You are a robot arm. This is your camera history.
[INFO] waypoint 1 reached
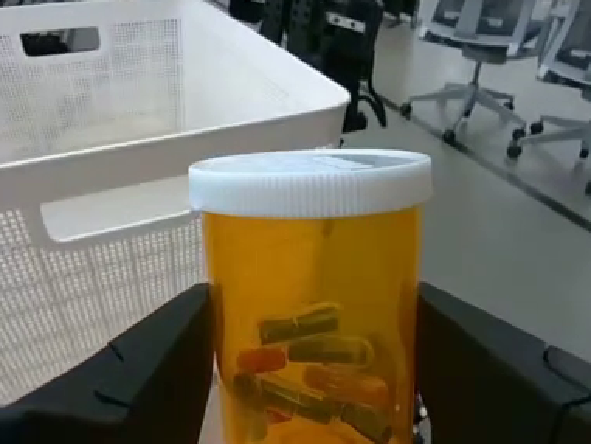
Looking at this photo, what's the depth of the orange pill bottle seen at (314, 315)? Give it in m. 0.09 m
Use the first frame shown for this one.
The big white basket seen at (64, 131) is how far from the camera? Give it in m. 0.57 m
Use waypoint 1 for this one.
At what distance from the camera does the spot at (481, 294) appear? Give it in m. 1.71 m
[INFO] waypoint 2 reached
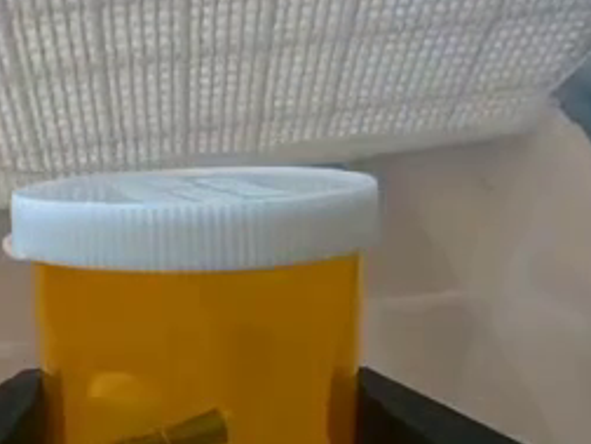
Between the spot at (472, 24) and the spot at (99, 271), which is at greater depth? The spot at (472, 24)
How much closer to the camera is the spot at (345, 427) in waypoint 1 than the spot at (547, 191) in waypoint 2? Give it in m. 0.16 m
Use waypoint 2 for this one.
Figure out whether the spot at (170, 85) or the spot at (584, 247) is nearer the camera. The spot at (170, 85)
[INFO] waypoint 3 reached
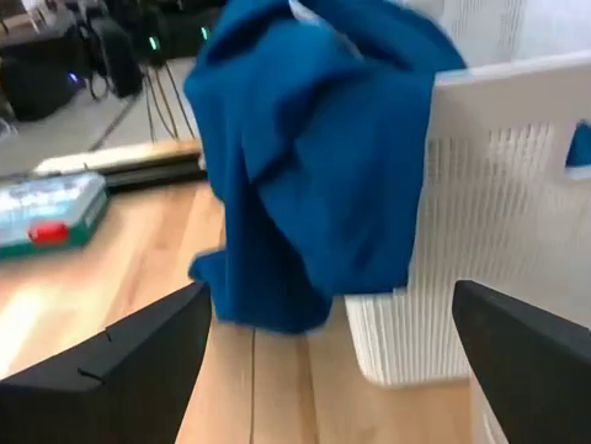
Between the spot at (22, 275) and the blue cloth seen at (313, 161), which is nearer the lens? The blue cloth seen at (313, 161)
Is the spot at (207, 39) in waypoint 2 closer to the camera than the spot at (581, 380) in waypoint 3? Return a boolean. False
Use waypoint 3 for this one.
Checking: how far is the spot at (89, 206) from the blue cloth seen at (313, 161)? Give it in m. 0.44 m
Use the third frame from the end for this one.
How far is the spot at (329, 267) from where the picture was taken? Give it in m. 0.09 m
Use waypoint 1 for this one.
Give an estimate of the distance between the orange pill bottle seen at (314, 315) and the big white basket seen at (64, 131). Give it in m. 0.57 m
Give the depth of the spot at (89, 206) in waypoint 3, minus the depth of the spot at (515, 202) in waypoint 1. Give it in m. -1.68 m
